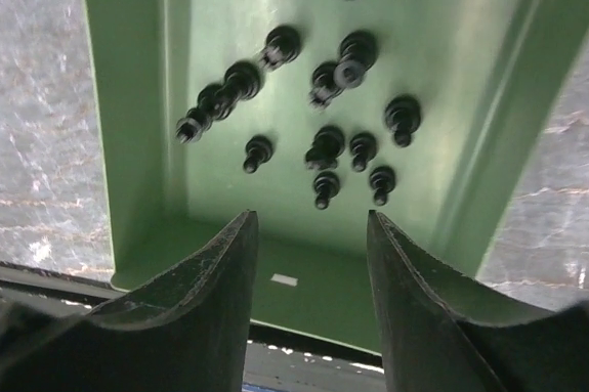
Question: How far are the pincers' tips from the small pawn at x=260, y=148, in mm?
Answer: roughly 106mm

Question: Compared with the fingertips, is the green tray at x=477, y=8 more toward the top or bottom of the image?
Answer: top

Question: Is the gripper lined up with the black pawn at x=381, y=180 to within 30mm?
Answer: no

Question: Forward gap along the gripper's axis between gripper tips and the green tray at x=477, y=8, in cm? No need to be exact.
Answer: roughly 10cm

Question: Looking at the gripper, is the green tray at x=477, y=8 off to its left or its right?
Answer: right

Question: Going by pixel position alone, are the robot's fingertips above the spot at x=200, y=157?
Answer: no

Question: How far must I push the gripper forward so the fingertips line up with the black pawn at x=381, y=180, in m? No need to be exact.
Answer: roughly 0.07m

